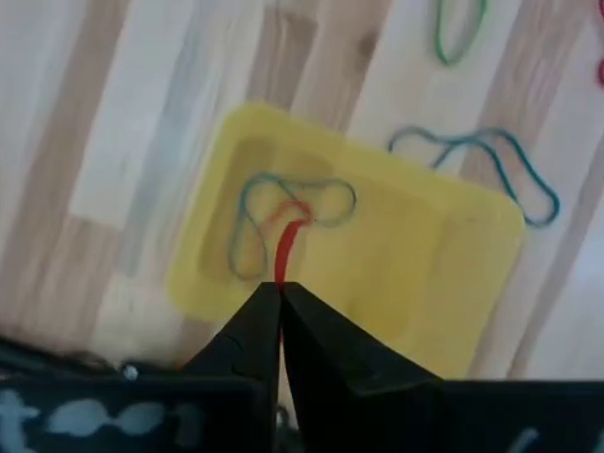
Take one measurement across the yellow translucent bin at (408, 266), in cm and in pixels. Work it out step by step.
True span: about 23.9 cm
Edges: (196, 199), (491, 310)
Apparent span = sqrt((491 - 196)^2 + (310 - 199)^2) = 315 px
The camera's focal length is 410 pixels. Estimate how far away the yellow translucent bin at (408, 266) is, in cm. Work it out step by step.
Depth = focal length * true span / apparent span = 410 * 23.9 / 315 = 31.1 cm
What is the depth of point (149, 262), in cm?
30.2
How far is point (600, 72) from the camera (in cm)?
29.4
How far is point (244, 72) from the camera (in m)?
0.291
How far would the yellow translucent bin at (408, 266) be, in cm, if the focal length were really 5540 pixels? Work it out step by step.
Depth = focal length * true span / apparent span = 5540 * 23.9 / 315 = 420.3 cm
